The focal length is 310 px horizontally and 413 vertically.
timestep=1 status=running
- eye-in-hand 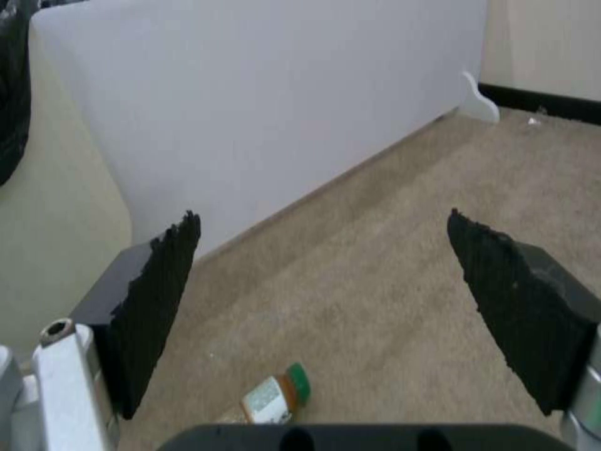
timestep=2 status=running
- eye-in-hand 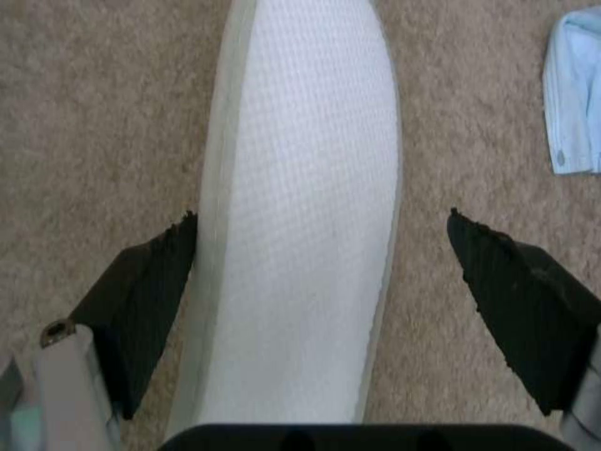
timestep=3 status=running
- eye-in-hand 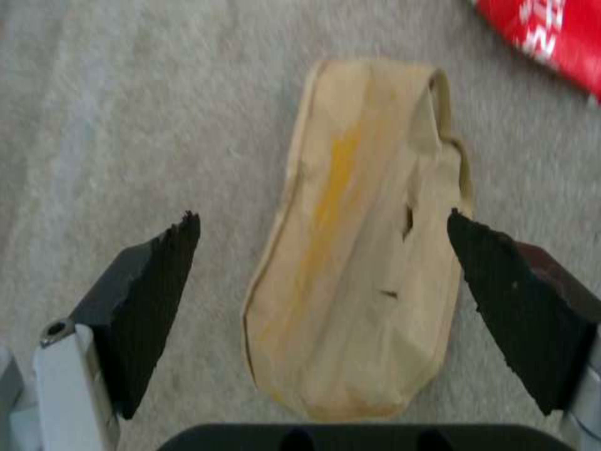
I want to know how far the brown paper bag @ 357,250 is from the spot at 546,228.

About 12.2 cm

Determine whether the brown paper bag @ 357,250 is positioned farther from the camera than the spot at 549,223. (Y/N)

N

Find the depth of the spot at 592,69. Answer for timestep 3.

About 16.4 cm

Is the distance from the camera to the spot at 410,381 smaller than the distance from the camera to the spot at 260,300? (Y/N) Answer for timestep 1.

Y

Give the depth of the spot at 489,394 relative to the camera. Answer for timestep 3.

About 17.5 cm

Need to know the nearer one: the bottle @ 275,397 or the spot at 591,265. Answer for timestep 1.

The bottle @ 275,397

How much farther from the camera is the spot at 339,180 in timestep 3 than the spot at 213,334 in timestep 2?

4.8 cm

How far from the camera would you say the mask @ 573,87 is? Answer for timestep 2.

About 22.0 cm

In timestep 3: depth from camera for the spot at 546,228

About 17.7 cm

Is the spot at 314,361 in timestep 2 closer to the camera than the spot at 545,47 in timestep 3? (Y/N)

Y

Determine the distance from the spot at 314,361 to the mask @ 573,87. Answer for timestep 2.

About 24.4 cm

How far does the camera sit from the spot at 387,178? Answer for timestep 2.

About 16.9 cm

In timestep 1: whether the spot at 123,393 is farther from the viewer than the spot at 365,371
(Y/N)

N

